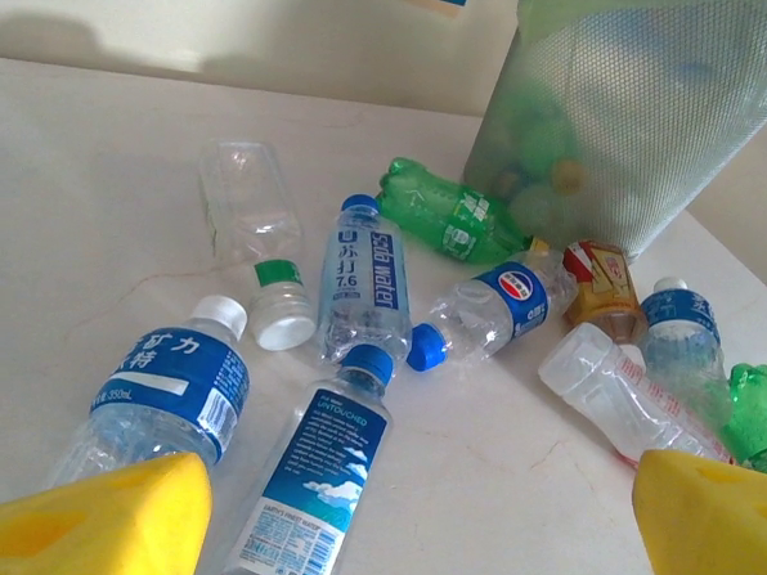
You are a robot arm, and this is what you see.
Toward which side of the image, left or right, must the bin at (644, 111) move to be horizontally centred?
Left

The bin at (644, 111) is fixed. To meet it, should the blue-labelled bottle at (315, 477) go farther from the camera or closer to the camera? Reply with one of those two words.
Farther

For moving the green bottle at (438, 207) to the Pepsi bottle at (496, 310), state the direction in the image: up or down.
Down

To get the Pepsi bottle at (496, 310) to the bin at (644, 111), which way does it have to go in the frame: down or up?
Up

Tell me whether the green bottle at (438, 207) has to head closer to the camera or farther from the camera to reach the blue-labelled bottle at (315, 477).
Closer

